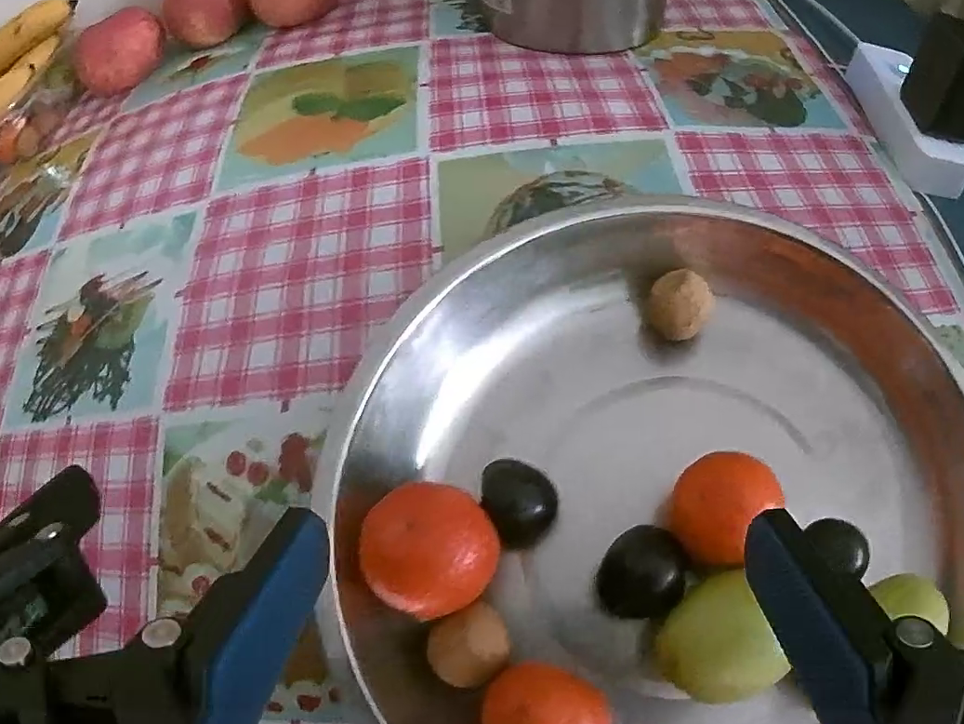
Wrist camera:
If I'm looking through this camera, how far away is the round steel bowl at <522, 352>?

21.1 centimetres

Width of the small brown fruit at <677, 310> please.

2.4 centimetres

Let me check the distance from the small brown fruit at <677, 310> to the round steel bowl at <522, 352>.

5.9 centimetres

